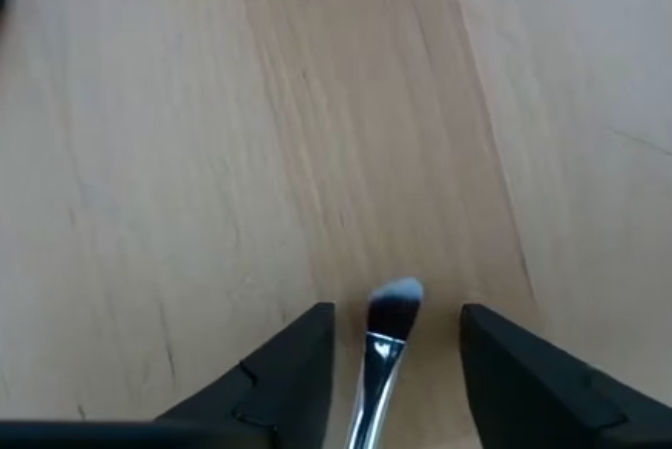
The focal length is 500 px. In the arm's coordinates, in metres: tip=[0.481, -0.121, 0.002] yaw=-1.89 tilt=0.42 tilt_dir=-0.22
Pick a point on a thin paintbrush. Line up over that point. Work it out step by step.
Thin paintbrush: at (378, 360)
Going straight down, the gripper lands at: (396, 324)
Error right in the picture: about -0.005 m
Error up in the picture: about -0.008 m
Picture right, in the arm's axes = (cos(yaw), sin(yaw)) = (cos(-1.89), sin(-1.89)) = (-0.314, -0.949)
Picture up, in the arm's axes = (-sin(yaw), cos(yaw)) = (0.949, -0.314)
Move = error right * picture right + error up * picture up = -0.005 * (-0.314, -0.949) + (-0.008) * (0.949, -0.314) = (-0.006, 0.007) m
New position = tip + move = (0.481, -0.121) + (-0.006, 0.007) = (0.475, -0.114) m
Distance to move = sqrt((-0.006)^2 + 0.007^2) = 0.009 m
Lined up before the move (within 0.02 m)? 0.009 < 0.02, so yes
